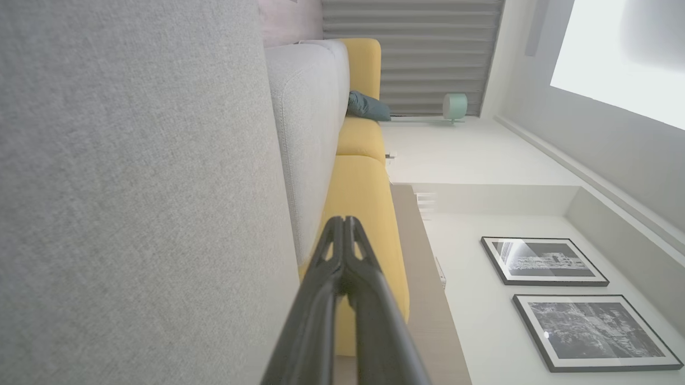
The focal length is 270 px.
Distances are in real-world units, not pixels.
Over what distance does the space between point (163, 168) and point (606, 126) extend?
2.942 meters

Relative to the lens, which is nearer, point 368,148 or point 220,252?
point 220,252

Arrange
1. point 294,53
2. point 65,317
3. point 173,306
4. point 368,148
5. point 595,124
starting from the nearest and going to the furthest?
point 65,317 < point 173,306 < point 294,53 < point 368,148 < point 595,124

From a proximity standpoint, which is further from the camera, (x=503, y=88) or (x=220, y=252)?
(x=503, y=88)

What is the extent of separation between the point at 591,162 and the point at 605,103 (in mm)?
472

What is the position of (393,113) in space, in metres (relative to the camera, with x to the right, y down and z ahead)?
(0.705, -1.091, 3.826)

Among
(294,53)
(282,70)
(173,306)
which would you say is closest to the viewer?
(173,306)

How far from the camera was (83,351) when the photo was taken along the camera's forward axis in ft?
0.397

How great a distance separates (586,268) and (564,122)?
1569 millimetres

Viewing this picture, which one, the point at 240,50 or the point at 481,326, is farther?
the point at 481,326

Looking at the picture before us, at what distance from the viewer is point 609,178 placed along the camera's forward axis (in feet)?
6.618

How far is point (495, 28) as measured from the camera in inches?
129.47

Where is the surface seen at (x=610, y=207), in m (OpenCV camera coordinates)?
(1.805, 0.098, 1.773)

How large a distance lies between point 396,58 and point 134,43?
150.44 inches

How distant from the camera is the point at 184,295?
7.42 inches

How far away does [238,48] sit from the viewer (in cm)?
27.8

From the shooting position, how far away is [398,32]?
337.4 cm

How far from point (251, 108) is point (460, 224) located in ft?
6.846

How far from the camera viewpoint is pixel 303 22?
225.0 cm

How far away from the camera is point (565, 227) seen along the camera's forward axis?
2.040m

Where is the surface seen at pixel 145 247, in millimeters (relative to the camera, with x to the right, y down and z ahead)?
(-116, 32, 157)

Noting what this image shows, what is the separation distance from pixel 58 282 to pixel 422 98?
13.222 ft

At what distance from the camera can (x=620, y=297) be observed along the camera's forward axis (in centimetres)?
142.2
